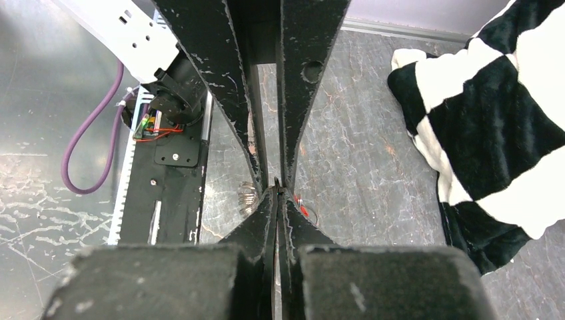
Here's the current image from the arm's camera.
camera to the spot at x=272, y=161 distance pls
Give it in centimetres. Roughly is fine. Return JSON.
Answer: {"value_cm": 50}
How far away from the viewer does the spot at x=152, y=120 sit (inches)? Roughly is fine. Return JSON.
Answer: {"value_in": 19}
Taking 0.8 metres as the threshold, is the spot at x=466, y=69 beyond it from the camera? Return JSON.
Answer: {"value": false}
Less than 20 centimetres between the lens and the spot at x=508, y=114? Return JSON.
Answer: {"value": false}
